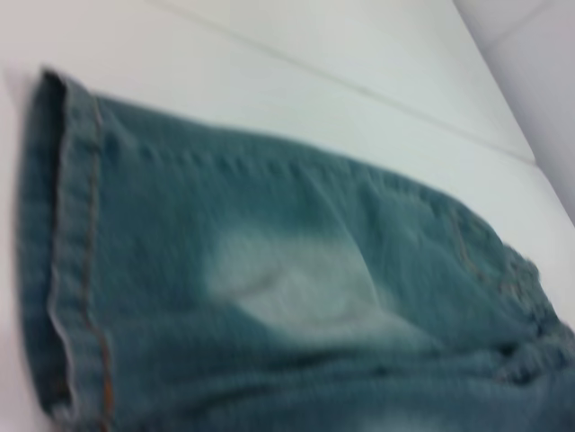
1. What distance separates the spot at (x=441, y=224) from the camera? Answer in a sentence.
The spot at (x=441, y=224) lies at roughly 489mm from the camera.
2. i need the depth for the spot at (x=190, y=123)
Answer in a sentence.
From the lens, the spot at (x=190, y=123) is about 340mm away.
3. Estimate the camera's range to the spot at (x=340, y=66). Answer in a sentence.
The spot at (x=340, y=66) appears at a camera distance of 550mm.
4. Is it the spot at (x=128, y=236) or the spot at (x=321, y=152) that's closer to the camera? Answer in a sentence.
The spot at (x=128, y=236) and the spot at (x=321, y=152) differ in depth, and the closer of them is the spot at (x=128, y=236).
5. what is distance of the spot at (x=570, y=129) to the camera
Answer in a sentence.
From the lens, the spot at (x=570, y=129) is about 898mm away.
